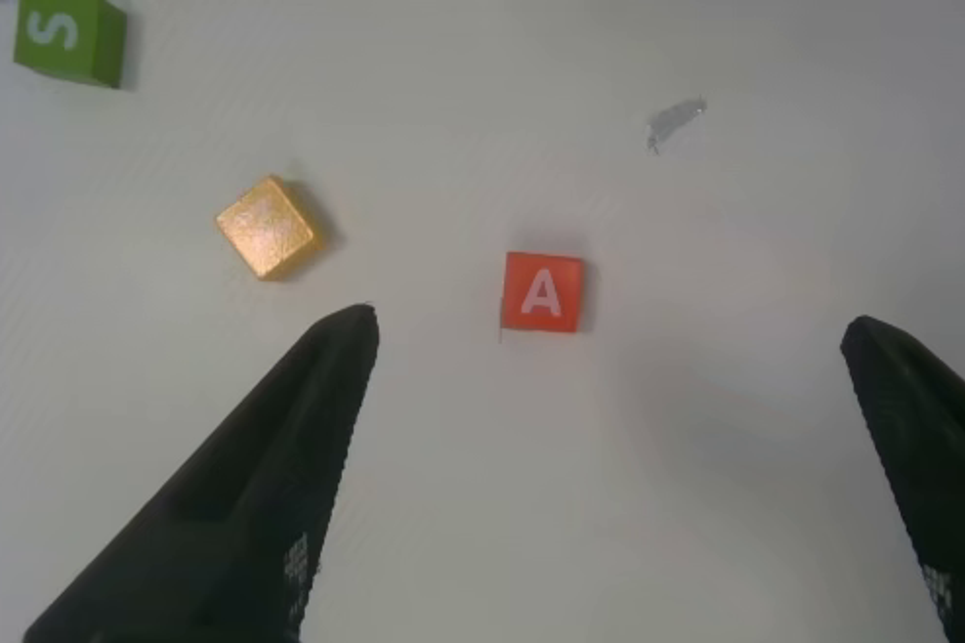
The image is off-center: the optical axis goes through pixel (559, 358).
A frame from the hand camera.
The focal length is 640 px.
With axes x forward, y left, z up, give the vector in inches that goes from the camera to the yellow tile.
(9.4, 4.4, 2.0)
